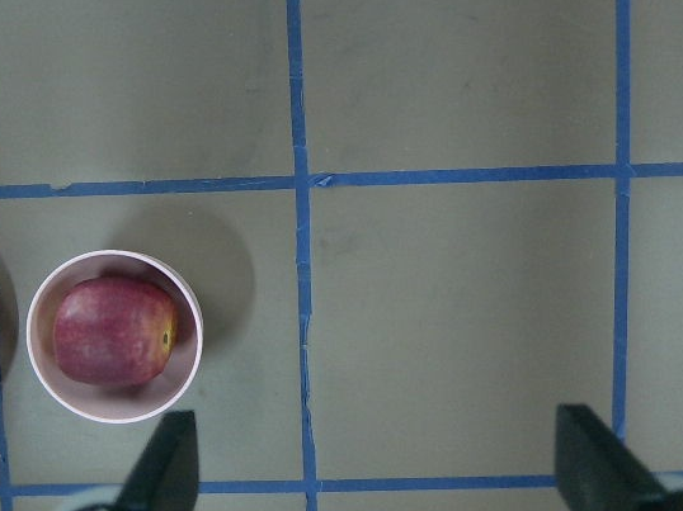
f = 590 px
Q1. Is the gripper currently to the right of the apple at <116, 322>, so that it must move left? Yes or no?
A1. Yes.

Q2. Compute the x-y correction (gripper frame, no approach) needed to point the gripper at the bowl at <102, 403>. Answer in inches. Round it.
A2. left 7 and down 4

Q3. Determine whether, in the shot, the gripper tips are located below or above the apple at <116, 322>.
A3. Below.

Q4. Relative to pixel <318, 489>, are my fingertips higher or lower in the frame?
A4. Higher.

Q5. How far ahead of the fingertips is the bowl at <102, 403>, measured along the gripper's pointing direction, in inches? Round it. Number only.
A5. 9

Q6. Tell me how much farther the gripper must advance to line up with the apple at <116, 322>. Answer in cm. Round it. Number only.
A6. 22

